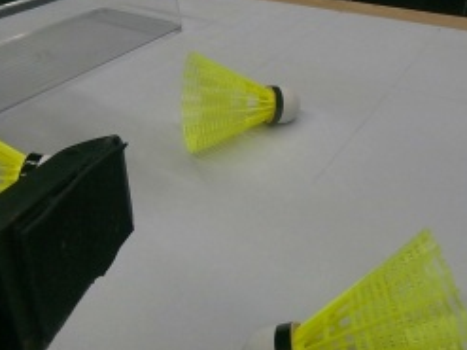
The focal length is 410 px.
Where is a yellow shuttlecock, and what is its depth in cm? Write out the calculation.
Pixel: (231, 105)
Endpoints: (182, 103), (297, 103)
Size in the image = 297 - 182 = 115 px
Actual size: about 7.7 cm
Depth = focal length * actual size / size in the image = 410 * 7.7 / 115 = 27.5 cm
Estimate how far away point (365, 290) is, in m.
0.137
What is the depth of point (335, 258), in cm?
19.8
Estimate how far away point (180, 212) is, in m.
0.226
